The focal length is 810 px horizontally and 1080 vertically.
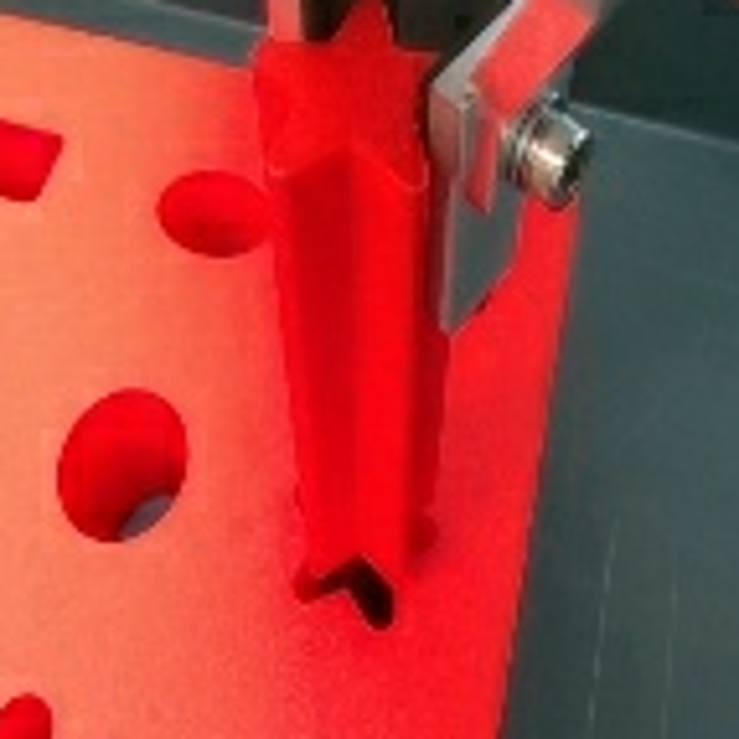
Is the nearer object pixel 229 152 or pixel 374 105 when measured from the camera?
pixel 374 105

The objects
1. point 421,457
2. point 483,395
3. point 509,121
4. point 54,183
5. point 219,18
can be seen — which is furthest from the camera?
point 219,18

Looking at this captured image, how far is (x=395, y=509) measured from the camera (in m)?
0.171

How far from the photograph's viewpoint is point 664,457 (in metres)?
0.272

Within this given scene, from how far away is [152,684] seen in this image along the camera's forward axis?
0.629 feet

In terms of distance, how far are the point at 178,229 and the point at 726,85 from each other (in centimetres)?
21.5

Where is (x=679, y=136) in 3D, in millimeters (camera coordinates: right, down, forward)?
(127, -71, 332)

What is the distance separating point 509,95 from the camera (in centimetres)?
10.5

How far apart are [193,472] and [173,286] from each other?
1.91 inches

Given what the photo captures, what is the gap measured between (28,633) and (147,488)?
0.205 feet

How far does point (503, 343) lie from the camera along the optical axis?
0.232 meters

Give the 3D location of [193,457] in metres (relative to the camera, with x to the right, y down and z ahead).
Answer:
(-0.048, 0.018, 0.218)

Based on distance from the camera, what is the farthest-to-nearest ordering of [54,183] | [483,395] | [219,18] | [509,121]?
[219,18], [54,183], [483,395], [509,121]

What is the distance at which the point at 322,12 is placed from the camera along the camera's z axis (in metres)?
0.130

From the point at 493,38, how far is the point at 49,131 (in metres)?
0.204

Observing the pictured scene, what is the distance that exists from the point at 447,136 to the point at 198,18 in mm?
291

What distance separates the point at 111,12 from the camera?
374mm

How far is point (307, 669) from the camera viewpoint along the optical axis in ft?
0.634

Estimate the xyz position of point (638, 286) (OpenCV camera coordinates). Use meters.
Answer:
(0.100, -0.023, 0.302)

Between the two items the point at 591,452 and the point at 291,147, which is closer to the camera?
the point at 291,147

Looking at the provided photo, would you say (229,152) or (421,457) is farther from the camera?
(229,152)

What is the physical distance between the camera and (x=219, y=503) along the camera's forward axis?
8.33 inches

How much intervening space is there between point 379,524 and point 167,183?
12.6cm
